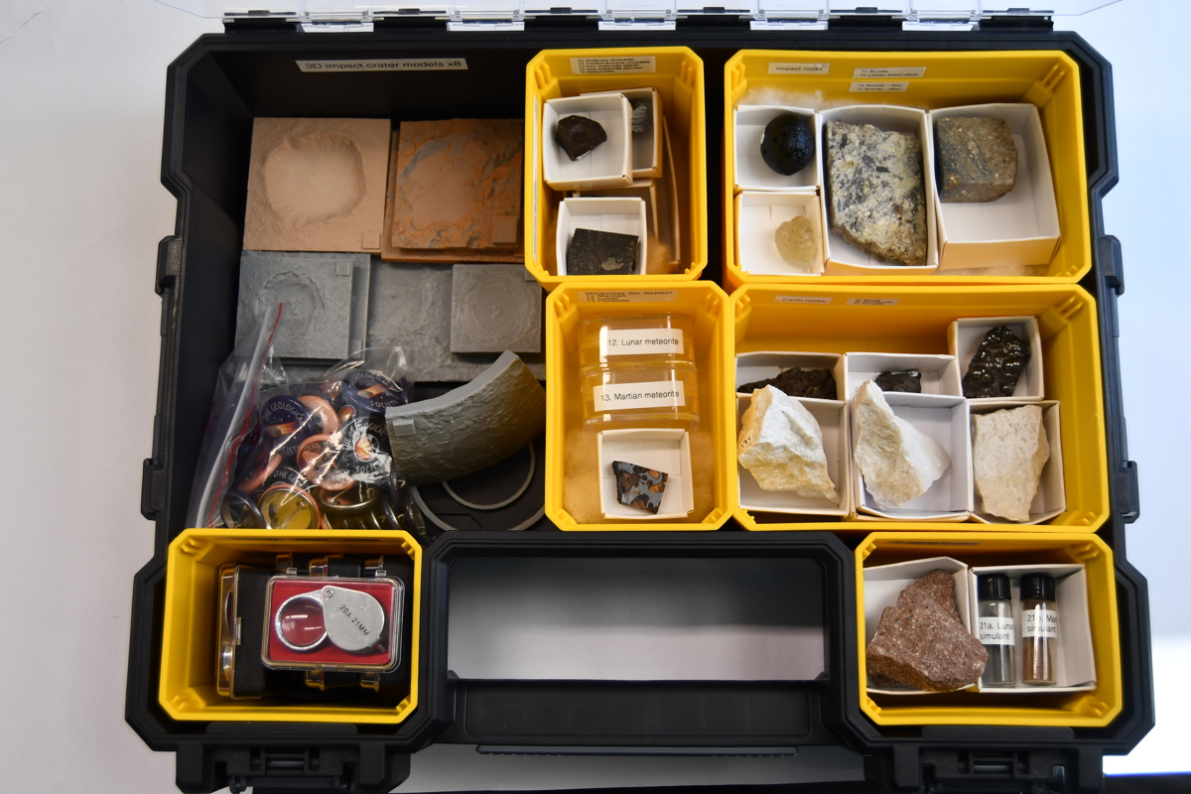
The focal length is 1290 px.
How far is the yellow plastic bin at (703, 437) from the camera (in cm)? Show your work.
Edge pixels: (639, 281), (639, 529)
Physical size ≈ 11.8 cm
Size in the image = 529 - 281 = 248 px
Depth = focal length × physical size / size in the image = 1290 × 11.8 / 248 = 61.4 cm
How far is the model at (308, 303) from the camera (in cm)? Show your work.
Edge pixels: (238, 305), (367, 305)
Physical size ≈ 6.6 cm
Size in the image = 367 - 238 = 129 px
Depth = focal length × physical size / size in the image = 1290 × 6.6 / 129 = 66.0 cm
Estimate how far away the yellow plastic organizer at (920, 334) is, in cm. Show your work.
Edge pixels: (735, 350), (1100, 350)
Physical size ≈ 17.3 cm
Size in the image = 1100 - 735 = 365 px
Depth = focal length × physical size / size in the image = 1290 × 17.3 / 365 = 61.1 cm
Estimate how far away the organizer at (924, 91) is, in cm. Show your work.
Edge pixels: (723, 167), (1086, 167)
Physical size ≈ 17.7 cm
Size in the image = 1086 - 723 = 363 px
Depth = focal length × physical size / size in the image = 1290 × 17.7 / 363 = 62.9 cm
